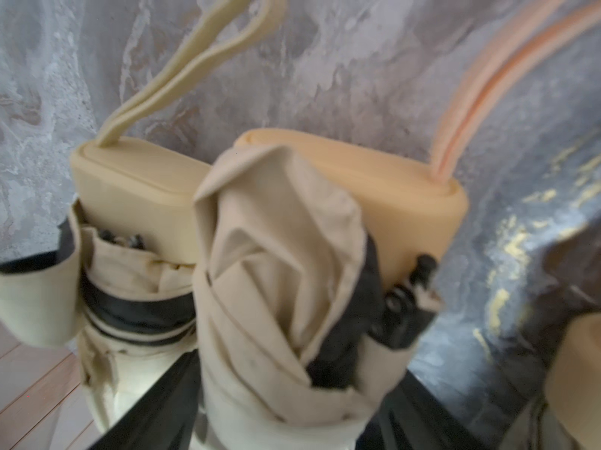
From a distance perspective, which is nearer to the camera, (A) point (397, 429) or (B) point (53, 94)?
(A) point (397, 429)

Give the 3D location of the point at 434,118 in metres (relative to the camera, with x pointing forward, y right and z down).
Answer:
(0.067, 0.035, -0.026)

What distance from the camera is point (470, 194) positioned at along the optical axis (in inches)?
2.82

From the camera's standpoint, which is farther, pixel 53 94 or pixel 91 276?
pixel 53 94

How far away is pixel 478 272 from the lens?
81 mm

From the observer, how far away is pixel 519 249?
7.4 cm

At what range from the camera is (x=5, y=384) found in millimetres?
405

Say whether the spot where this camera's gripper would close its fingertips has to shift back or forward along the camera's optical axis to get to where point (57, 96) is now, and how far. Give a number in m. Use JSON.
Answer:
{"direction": "forward", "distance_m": 0.029}

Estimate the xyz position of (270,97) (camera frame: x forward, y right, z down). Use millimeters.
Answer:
(81, -10, -39)

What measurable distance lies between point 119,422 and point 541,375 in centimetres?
12.8

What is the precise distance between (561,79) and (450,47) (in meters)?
0.023

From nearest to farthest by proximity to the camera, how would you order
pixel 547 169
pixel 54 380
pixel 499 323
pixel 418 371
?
1. pixel 547 169
2. pixel 499 323
3. pixel 418 371
4. pixel 54 380

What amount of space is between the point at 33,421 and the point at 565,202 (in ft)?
2.307

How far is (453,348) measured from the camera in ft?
0.323

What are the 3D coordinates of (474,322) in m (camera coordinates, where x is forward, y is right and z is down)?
(0.090, 0.060, 0.031)

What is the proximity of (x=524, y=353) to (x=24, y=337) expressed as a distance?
149mm

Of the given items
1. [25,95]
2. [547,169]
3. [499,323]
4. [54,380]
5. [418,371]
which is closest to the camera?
[547,169]

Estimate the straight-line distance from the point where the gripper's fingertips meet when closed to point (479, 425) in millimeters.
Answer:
87

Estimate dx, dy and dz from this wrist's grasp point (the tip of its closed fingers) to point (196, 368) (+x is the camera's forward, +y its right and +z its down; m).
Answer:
(-0.014, -0.030, -0.006)

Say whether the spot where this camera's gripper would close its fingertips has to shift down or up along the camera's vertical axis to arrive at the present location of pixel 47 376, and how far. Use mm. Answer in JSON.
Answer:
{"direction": "down", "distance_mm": 208}

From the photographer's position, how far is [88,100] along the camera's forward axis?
0.384ft

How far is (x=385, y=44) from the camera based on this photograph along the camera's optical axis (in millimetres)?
63

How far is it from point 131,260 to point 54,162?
0.154m

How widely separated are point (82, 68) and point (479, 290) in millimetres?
179

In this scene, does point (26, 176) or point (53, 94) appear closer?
point (53, 94)

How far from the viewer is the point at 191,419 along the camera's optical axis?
82mm

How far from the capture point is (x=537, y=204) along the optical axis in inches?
2.64
